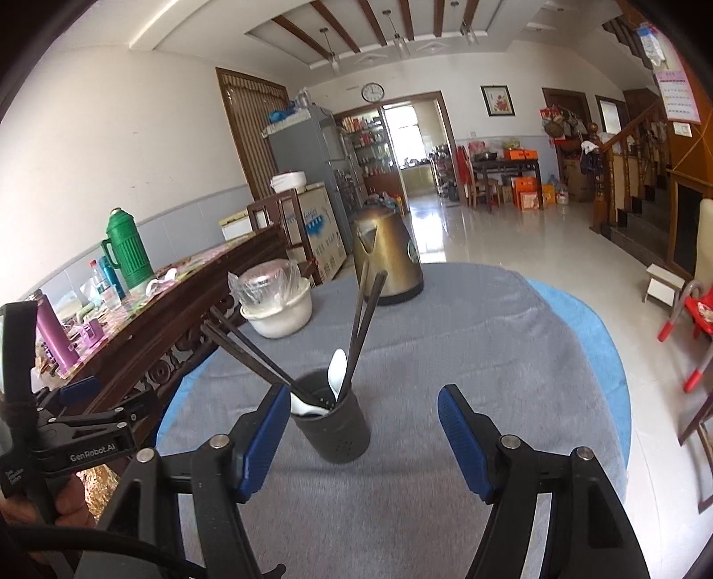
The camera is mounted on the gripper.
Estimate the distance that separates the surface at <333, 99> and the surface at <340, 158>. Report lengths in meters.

Somewhere around 1.69 metres.

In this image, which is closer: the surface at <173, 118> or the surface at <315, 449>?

It looks like the surface at <315, 449> is nearer.

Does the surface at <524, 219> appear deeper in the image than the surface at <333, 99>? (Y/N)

N.

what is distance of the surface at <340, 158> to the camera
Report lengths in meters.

Its depth is about 2.90 metres.

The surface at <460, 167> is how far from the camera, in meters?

Maybe 3.62 metres.

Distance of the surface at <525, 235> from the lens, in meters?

I'd estimate 2.32 metres.

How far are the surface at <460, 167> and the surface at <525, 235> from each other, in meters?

Around 1.98 metres, point to point.

